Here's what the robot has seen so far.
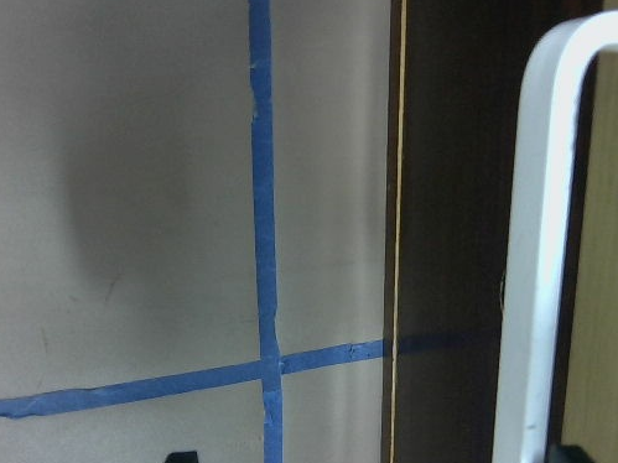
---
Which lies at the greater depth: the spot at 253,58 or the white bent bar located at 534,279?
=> spot at 253,58
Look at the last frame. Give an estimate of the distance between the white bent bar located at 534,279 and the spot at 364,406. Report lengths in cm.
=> 19.5
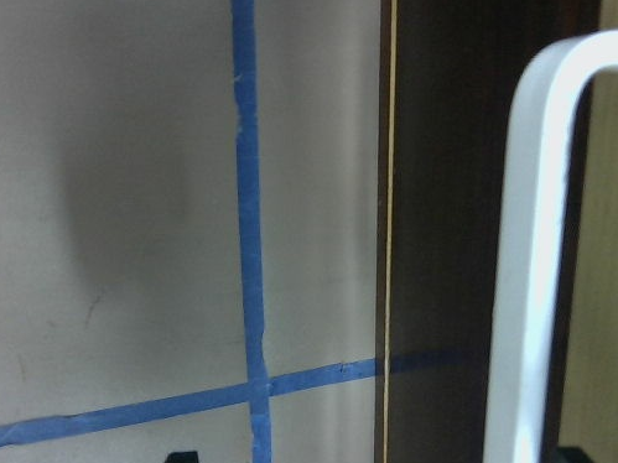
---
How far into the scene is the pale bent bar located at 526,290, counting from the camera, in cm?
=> 13.0
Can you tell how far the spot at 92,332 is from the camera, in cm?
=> 25.2
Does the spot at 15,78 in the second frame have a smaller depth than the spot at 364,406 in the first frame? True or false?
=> true
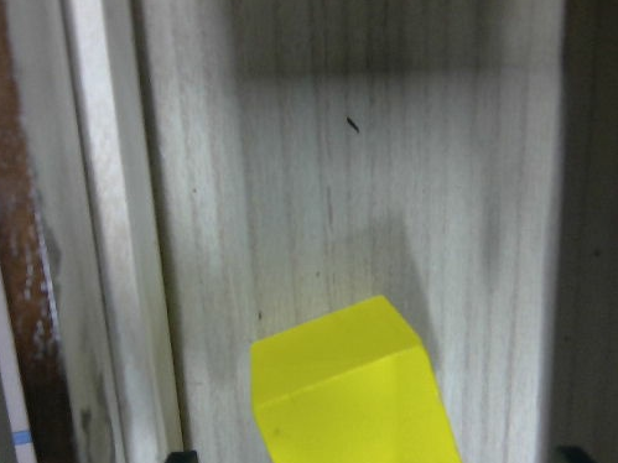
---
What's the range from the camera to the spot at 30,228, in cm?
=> 11.4
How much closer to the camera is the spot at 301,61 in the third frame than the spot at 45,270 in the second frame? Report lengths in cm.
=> 6.0
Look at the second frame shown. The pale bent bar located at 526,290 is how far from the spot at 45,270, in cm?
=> 19.5
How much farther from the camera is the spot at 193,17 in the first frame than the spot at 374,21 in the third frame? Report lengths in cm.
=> 7.1
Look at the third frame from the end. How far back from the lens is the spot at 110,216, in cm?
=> 25.5
